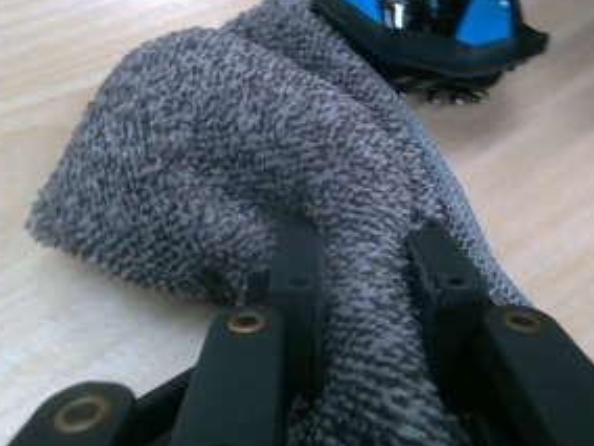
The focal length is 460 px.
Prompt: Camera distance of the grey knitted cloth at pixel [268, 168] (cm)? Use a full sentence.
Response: Along the camera's viewing axis, the grey knitted cloth at pixel [268, 168] is 9.1 centimeters out.

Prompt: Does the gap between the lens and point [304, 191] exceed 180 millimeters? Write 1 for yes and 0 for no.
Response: 0

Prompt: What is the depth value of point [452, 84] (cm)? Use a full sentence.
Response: In camera coordinates, point [452, 84] has a depth of 14.2 centimeters.

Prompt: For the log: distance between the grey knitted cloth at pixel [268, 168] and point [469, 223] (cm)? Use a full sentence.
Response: The distance of the grey knitted cloth at pixel [268, 168] from point [469, 223] is about 4.9 centimeters.

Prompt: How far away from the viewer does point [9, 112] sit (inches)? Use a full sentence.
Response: In this image, the depth of point [9, 112] is roughly 5.3 inches.

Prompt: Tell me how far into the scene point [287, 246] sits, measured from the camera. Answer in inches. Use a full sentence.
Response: Point [287, 246] is at a depth of 3.3 inches.

